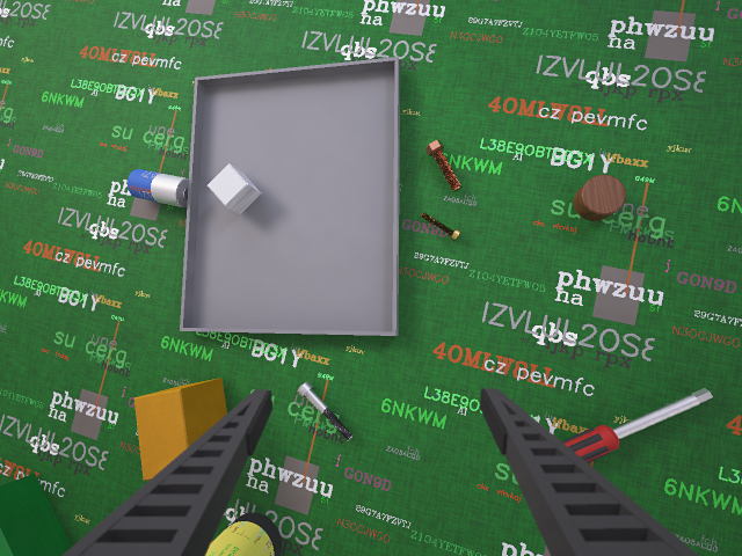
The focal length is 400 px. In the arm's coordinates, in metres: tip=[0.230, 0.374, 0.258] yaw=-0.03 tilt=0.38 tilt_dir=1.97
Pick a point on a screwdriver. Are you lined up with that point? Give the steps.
Screwdriver: pixel (609, 437)
Going straight down, the gripper lands at: (415, 351)
Offset right in the picture ≈ 0.132 m
Offset up in the picture ≈ -0.055 m
Picture right, in the arm's axes = (cos(yaw), sin(yaw)) = (cos(-0.03), sin(-0.03)) = (1.000, -0.030)
Picture up, in the arm's axes = (-sin(yaw), cos(yaw)) = (0.030, 1.000)
Move = offset right × picture right + offset up × picture up = 0.132 × (1.000, -0.030) + (-0.055) × (0.030, 1.000) = (0.130, -0.059) m
Target = tip + move = (0.230, 0.374) + (0.130, -0.059) = (0.360, 0.315) m
Length of the move = √(0.130² + (-0.059)²) = 0.143 m
Lined up (within 0.02 m)? 0.143 ≥ 0.02, so no
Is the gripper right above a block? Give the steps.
Block: pixel (175, 421)
Going straight down, the gripper lands at: (415, 351)
Offset right in the picture ≈ -0.169 m
Offset up in the picture ≈ -0.047 m
Picture right, in the arm's axes = (cos(yaw), sin(yaw)) = (cos(-0.03), sin(-0.03)) = (1.000, -0.030)
Picture up, in the arm's axes = (-sin(yaw), cos(yaw)) = (0.030, 1.000)
Move = offset right × picture right + offset up × picture up = -0.169 × (1.000, -0.030) + (-0.047) × (0.030, 1.000) = (-0.170, -0.042) m
Target = tip + move = (0.230, 0.374) + (-0.170, -0.042) = (0.060, 0.332) m
Length of the move = √((-0.170)² + (-0.042)²) = 0.175 m
Lined up (within 0.02 m)? 0.175 ≥ 0.02, so no
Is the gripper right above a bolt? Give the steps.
Bolt: pixel (322, 408)
Going straight down, the gripper lands at: (415, 351)
Offset right in the picture ≈ -0.074 m
Offset up in the picture ≈ -0.045 m
Picture right, in the arm's axes = (cos(yaw), sin(yaw)) = (cos(-0.03), sin(-0.03)) = (1.000, -0.030)
Picture up, in the arm's axes = (-sin(yaw), cos(yaw)) = (0.030, 1.000)
Move = offset right × picture right + offset up × picture up = -0.074 × (1.000, -0.030) + (-0.045) × (0.030, 1.000) = (-0.075, -0.043) m
Target = tip + move = (0.230, 0.374) + (-0.075, -0.043) = (0.155, 0.331) m
Length of the move = √((-0.075)² + (-0.043)²) = 0.086 m
Lined up (within 0.02 m)? 0.086 ≥ 0.02, so no
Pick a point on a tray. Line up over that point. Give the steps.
Tray: pixel (304, 206)
Going straight down, the gripper lands at: (415, 351)
Offset right in the picture ≈ -0.094 m
Offset up in the picture ≈ 0.122 m
Picture right, in the arm's axes = (cos(yaw), sin(yaw)) = (cos(-0.03), sin(-0.03)) = (1.000, -0.030)
Picture up, in the arm's axes = (-sin(yaw), cos(yaw)) = (0.030, 1.000)
Move = offset right × picture right + offset up × picture up = -0.094 × (1.000, -0.030) + 0.122 × (0.030, 1.000) = (-0.090, 0.125) m
Target = tip + move = (0.230, 0.374) + (-0.090, 0.125) = (0.140, 0.499) m
Length of the move = √((-0.090)² + 0.125²) = 0.154 m
Lined up already (within 0.02 m)? 0.154 ≥ 0.02, so no
